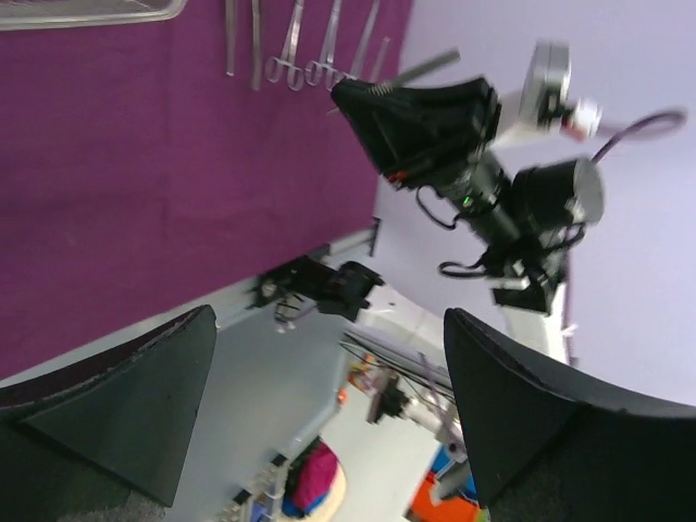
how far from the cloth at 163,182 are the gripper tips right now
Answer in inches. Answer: Approx. 14.1 inches.
